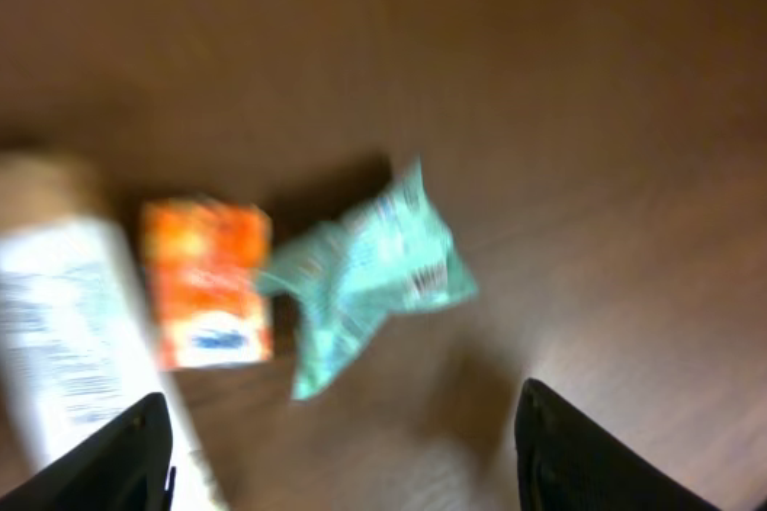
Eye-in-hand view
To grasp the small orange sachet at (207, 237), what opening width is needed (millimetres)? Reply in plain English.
The small orange sachet at (207, 237) is roughly 45 millimetres across.
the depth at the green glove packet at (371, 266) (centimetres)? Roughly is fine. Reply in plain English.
From the viewpoint of this photo, the green glove packet at (371, 266) is 23 centimetres away.
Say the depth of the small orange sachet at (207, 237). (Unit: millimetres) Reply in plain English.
Seen from the camera, the small orange sachet at (207, 237) lies at a depth of 215 millimetres.
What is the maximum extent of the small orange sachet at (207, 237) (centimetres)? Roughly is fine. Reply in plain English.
The estimate for the length of the small orange sachet at (207, 237) is 8 centimetres.
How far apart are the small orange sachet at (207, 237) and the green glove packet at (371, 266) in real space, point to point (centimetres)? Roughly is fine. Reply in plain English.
The estimated distance from the green glove packet at (371, 266) to the small orange sachet at (207, 237) is 8 centimetres.
